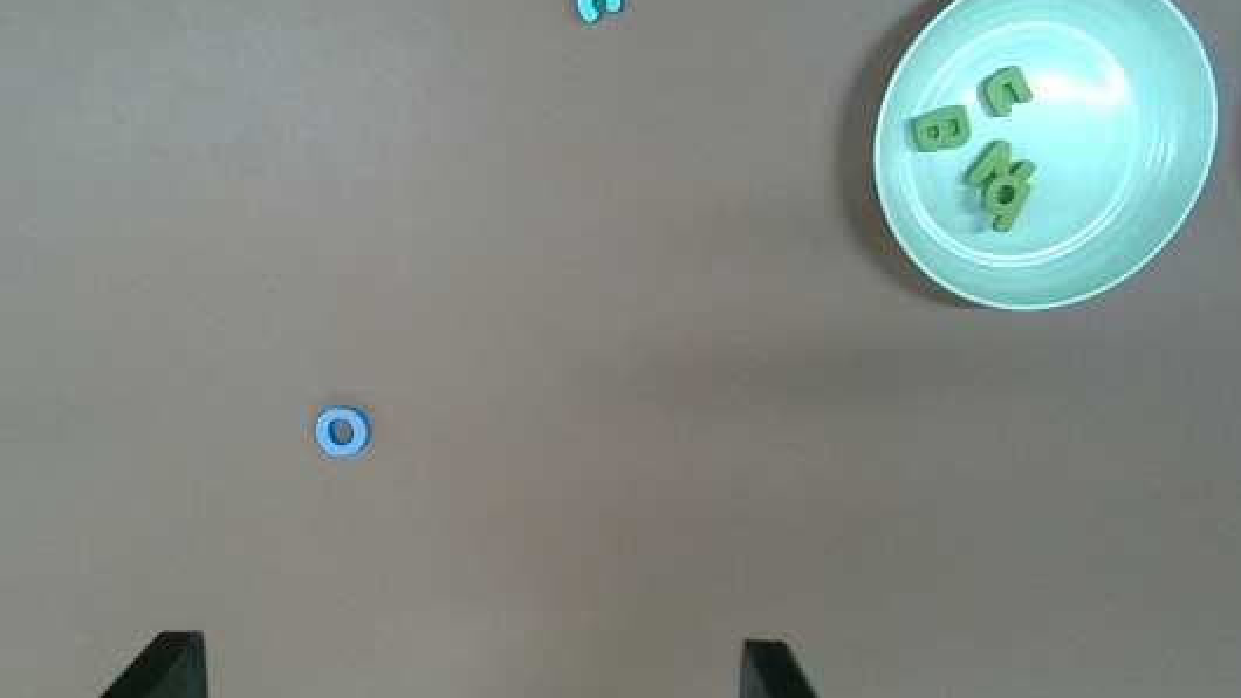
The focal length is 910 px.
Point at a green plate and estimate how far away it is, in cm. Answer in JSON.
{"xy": [1047, 118], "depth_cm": 54.2}
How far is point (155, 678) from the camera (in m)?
0.132
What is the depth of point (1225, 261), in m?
0.565
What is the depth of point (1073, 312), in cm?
57.3
